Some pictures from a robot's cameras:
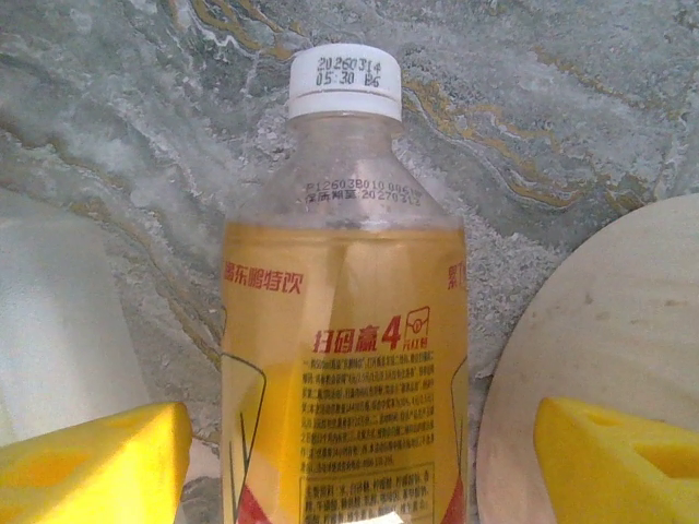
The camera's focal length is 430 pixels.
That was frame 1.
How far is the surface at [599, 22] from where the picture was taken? Around 16.9 cm.
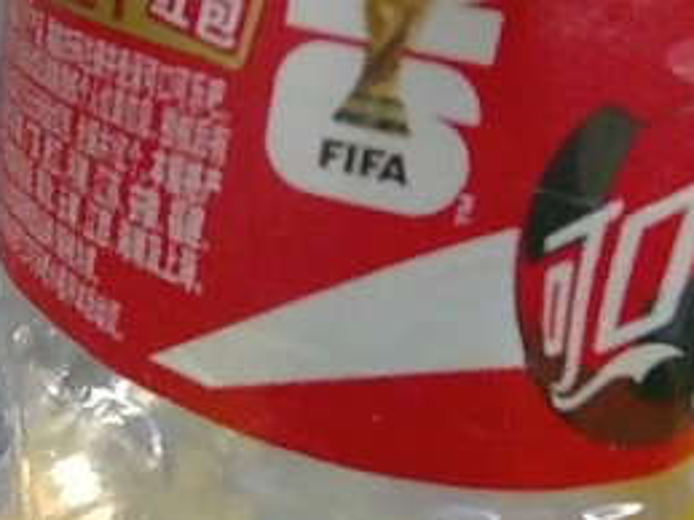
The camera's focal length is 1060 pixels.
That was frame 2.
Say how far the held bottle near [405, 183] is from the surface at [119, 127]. Somewhere around 1.7 cm.
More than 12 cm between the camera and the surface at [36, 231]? no
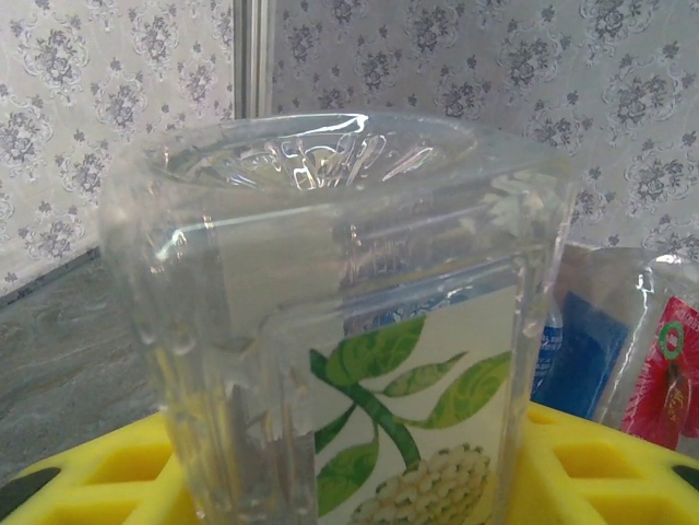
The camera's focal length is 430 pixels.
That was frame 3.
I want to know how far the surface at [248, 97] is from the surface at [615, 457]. Best guess: 66.9 cm.
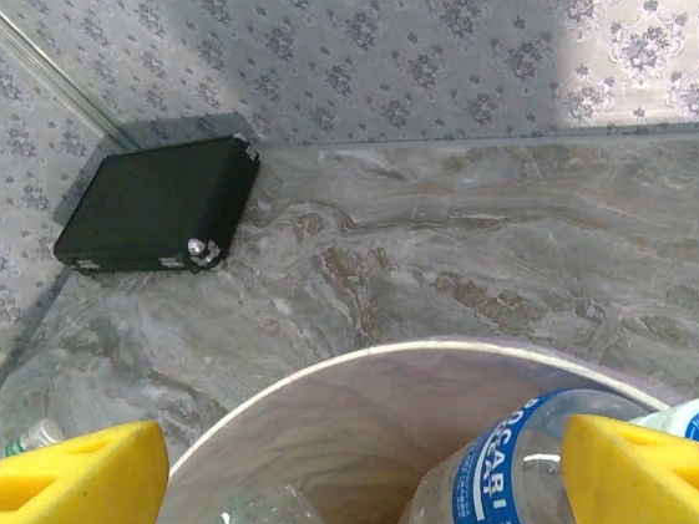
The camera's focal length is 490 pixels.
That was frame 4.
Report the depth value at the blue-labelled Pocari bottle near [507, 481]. Depth: 13.2 cm.
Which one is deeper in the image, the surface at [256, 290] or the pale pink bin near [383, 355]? The surface at [256, 290], it's more distant.
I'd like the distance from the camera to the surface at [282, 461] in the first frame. About 8.9 cm from the camera.
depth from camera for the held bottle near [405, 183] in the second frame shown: Roughly 5.6 cm from the viewpoint.
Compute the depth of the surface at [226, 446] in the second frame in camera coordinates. 6.4 cm or so.
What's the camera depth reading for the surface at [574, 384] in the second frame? Its depth is about 6.2 cm.
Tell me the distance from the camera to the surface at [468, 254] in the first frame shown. Its depth is about 16.4 cm.
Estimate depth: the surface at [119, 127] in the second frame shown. Depth: 6.0 cm.
